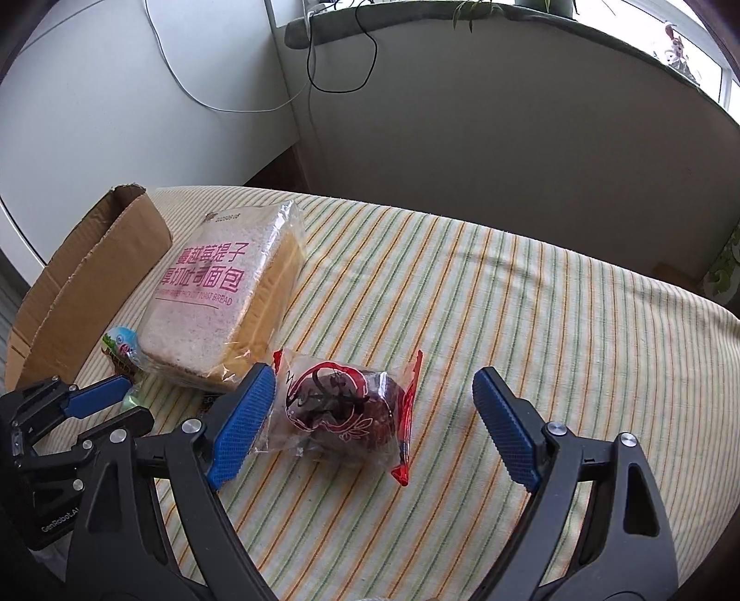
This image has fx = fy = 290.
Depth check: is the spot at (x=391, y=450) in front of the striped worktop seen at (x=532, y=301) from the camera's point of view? Yes
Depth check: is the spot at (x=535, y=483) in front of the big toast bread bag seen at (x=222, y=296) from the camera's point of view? Yes
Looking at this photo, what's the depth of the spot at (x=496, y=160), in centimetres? 46.7 centimetres.
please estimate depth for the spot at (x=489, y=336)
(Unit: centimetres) The spot at (x=489, y=336) sits about 13.5 centimetres away.
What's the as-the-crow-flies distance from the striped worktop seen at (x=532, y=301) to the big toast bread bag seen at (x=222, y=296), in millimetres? Approximately 163 millimetres.
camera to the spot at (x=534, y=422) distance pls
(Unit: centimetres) Looks like 7.1 centimetres.
